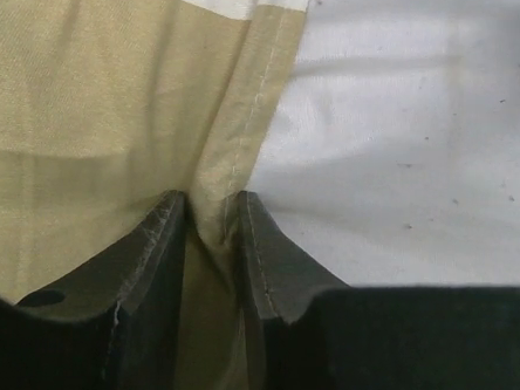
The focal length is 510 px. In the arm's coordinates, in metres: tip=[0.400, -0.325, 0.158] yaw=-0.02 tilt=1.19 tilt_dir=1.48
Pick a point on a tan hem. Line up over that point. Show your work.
Tan hem: at (233, 143)
Going straight down, the gripper lands at: (212, 202)
Offset right in the image: about 0.004 m
Offset up in the image: about 0.013 m
Image right, in the arm's axes = (cos(yaw), sin(yaw)) = (cos(-0.02), sin(-0.02)) = (1.000, -0.020)
Image up, in the arm's axes = (-sin(yaw), cos(yaw)) = (0.020, 1.000)
Move = offset right * image right + offset up * image up = 0.004 * (1.000, -0.020) + 0.013 * (0.020, 1.000) = (0.004, 0.013) m
New position = tip + move = (0.400, -0.325) + (0.004, 0.013) = (0.404, -0.312) m
Length of the move = sqrt(0.004^2 + 0.013^2) = 0.014 m
Lined up before moving (within 0.02 m)? 0.014 < 0.02, so yes
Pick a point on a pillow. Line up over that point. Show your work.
Pillow: at (98, 74)
Going straight down, the gripper lands at: (212, 202)
Offset right in the image: about -0.034 m
Offset up in the image: about 0.031 m
Image right, in the arm's axes = (cos(yaw), sin(yaw)) = (cos(-0.02), sin(-0.02)) = (1.000, -0.020)
Image up, in the arm's axes = (-sin(yaw), cos(yaw)) = (0.020, 1.000)
Move = offset right * image right + offset up * image up = -0.034 * (1.000, -0.020) + 0.031 * (0.020, 1.000) = (-0.033, 0.032) m
New position = tip + move = (0.400, -0.325) + (-0.033, 0.032) = (0.367, -0.293) m
Length of the move = sqrt((-0.033)^2 + 0.032^2) = 0.046 m
Lined up before moving (within 0.02 m)? 0.046 >= 0.02, so no
